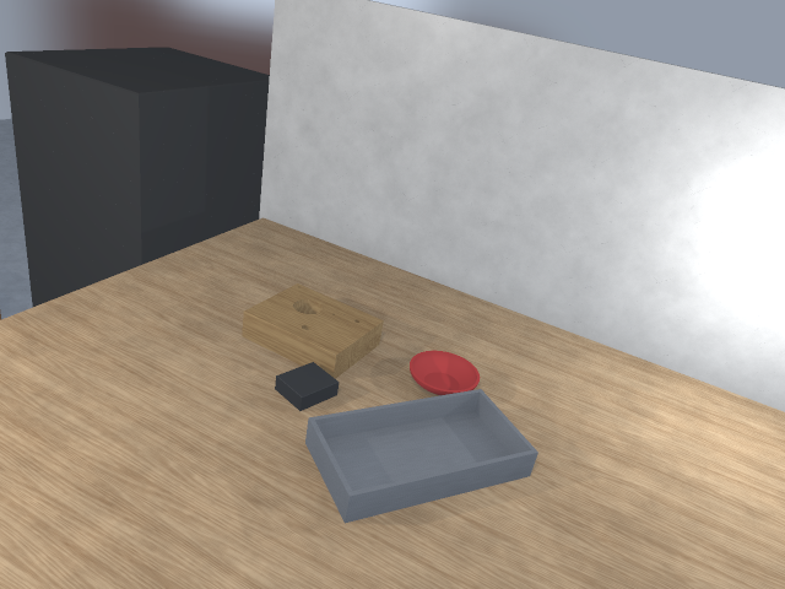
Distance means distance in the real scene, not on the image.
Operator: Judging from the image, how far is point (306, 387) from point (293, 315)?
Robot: About 17.3 cm
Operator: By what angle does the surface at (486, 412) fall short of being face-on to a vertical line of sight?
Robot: About 89°
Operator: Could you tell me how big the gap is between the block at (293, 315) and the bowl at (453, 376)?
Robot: About 8.4 cm
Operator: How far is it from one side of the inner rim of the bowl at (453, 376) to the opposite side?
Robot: About 11.0 cm
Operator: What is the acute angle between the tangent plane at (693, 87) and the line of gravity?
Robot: About 0°
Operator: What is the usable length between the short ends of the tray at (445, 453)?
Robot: About 27.6 cm
